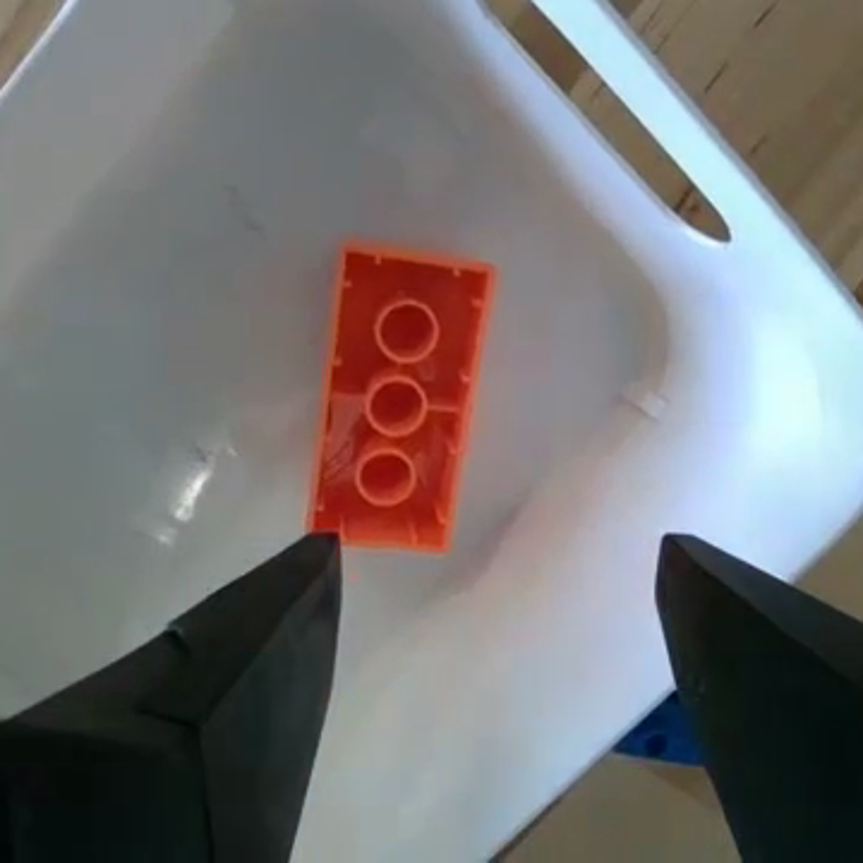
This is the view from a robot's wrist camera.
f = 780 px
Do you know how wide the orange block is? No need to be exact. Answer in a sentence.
From the image, the width of the orange block is estimated at 31 mm.
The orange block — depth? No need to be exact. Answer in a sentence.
The picture puts the orange block at a depth of 159 mm.
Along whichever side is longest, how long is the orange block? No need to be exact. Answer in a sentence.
The object referred to as the orange block is roughly 64 mm long.
